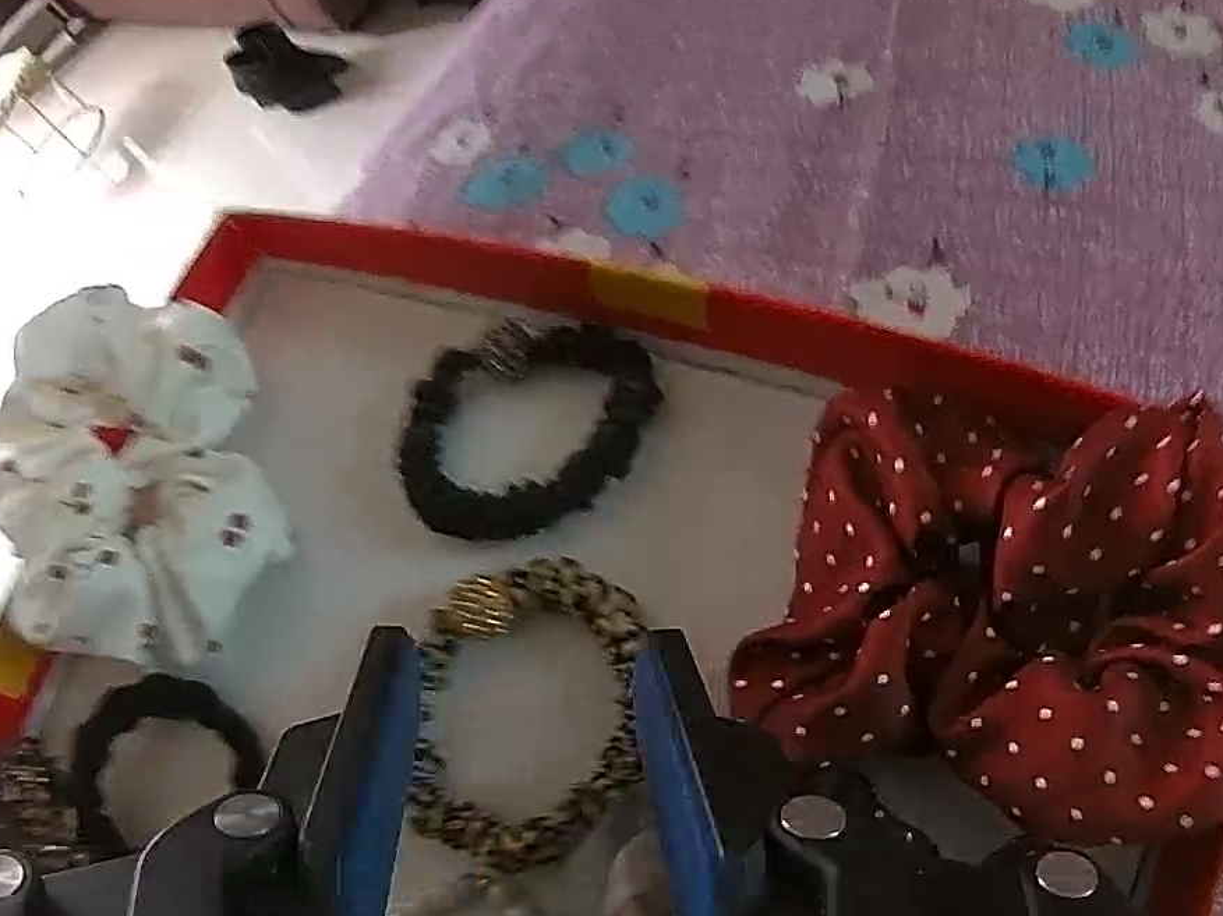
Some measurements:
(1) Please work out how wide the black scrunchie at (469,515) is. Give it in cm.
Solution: I'd say 6.1 cm.
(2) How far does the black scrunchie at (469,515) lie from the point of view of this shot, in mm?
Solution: That's 182 mm.
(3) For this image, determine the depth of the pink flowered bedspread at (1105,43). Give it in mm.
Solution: Estimated at 188 mm.
